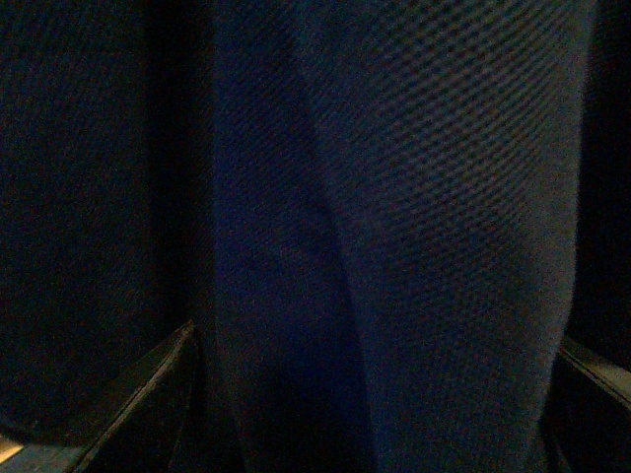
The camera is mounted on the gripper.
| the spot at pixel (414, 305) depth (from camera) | 60 mm |
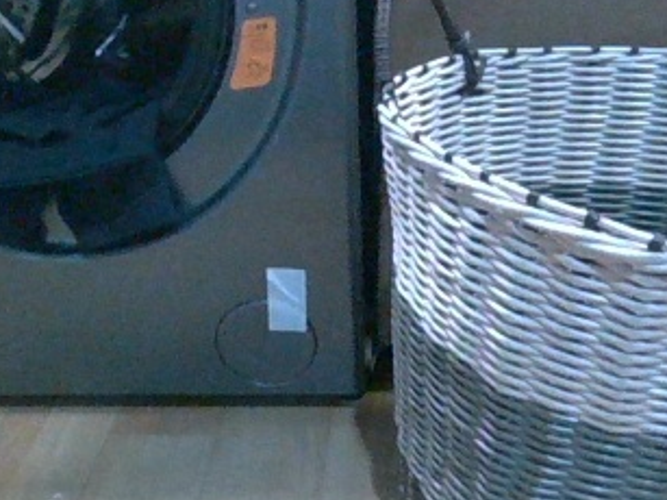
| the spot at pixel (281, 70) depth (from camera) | 802 mm |
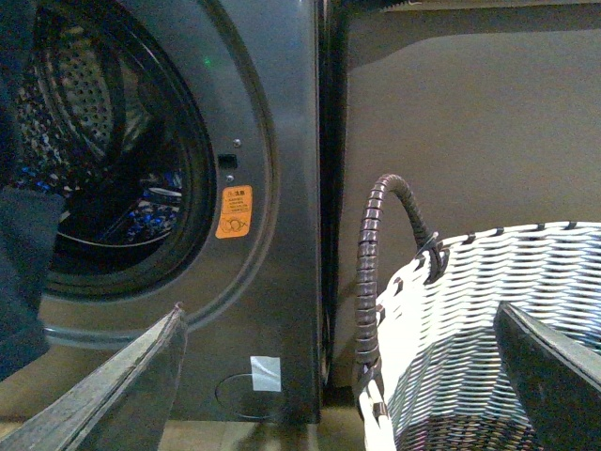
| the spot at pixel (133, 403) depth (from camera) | 74 mm |
